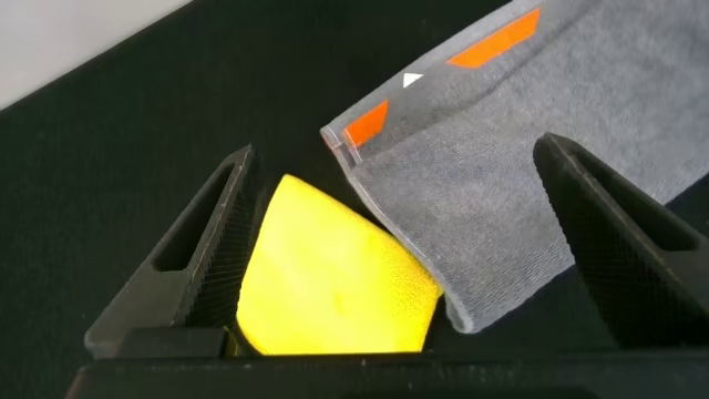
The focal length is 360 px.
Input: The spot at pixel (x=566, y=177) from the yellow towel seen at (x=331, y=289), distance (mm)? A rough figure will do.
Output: 166
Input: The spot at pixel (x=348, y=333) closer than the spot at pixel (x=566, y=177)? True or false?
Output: False.
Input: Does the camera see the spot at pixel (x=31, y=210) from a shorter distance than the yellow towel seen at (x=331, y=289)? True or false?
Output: False.
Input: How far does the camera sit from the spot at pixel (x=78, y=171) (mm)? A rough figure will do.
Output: 299
